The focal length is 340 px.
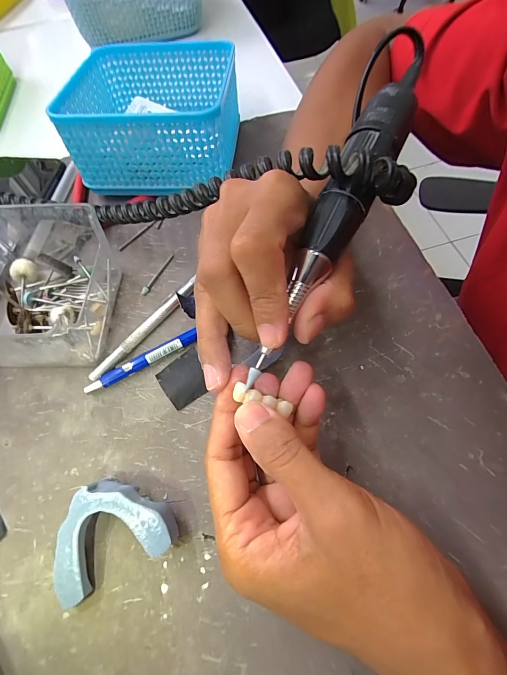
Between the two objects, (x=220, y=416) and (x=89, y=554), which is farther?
(x=89, y=554)

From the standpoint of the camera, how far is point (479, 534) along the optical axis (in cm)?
17.9

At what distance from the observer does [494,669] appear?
0.355 ft

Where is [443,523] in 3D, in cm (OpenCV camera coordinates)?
(10.3, 10.0, 18.2)

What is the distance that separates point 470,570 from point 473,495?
0.121 feet

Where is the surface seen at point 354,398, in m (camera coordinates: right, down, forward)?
(0.064, 0.039, 0.215)

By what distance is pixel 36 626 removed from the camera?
172 millimetres

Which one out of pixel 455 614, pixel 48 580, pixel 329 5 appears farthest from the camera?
pixel 329 5

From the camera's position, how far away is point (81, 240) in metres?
0.275

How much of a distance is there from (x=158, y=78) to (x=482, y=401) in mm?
389

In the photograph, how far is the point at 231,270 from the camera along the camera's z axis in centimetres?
14.4

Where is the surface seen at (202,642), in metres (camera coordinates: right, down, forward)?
(-0.025, 0.150, 0.165)

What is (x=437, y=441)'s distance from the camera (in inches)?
7.90

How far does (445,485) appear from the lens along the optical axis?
0.190 m

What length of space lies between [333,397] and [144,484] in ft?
0.415

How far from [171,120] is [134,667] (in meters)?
0.318

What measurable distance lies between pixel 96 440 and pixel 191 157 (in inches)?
8.48

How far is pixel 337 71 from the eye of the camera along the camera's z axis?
11.01 inches

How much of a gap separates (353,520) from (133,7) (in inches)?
21.33

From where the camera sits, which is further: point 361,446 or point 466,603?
point 361,446

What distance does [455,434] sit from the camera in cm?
20.2

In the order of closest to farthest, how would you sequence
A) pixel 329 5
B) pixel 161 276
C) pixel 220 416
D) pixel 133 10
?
pixel 220 416 < pixel 161 276 < pixel 133 10 < pixel 329 5

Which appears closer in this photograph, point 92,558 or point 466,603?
point 466,603
